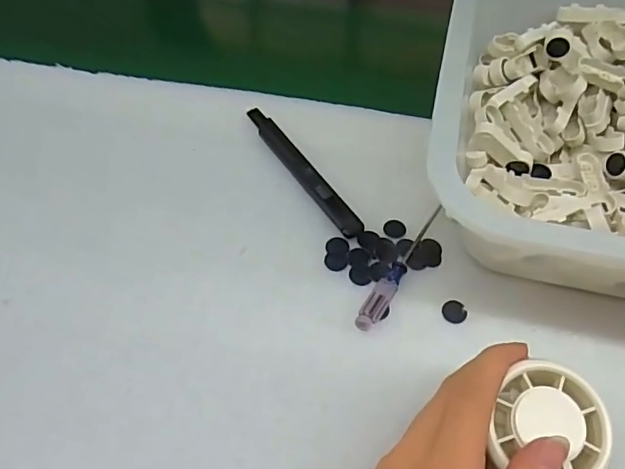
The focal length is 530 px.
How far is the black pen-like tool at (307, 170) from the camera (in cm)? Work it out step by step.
Opposite edges: (251, 109), (357, 234)
True span across the view ≈ 11.7 cm
Span in the image = sqrt((357 - 251)^2 + (234 - 109)^2) = 164 px
Depth = focal length * true span / span in the image = 530 * 11.7 / 164 = 37.8 cm
